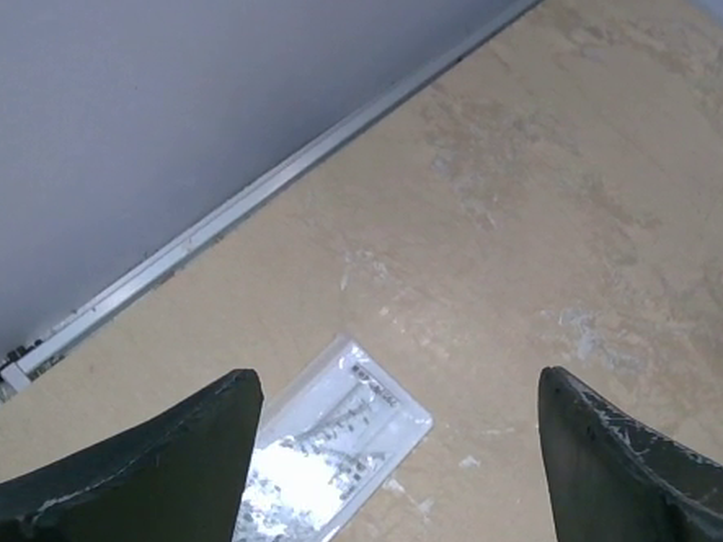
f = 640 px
1. If you stretched a string from the spot at (668, 235) straight to the spot at (573, 39), how long would it be? No need to be exact.
Approximately 8 inches
2. If you stretched a string from the spot at (36, 439) straight to the spot at (319, 402), how long would it be? No need to be exact.
Approximately 6 inches
3. If you stretched a string from the spot at (508, 466) straight to the spot at (606, 258), how long would it be? No need to be exact.
Approximately 7 inches
4. Now determine: the spot at (674, 234) or the spot at (573, 39), which is farther from the camera?
The spot at (573, 39)
5. How far does the camera sit from the spot at (668, 235)? No need to be exact.
Approximately 18 inches
6. Tell me if the spot at (36, 439) is nearer to the camera than 6 inches. Reply YES or NO.
NO
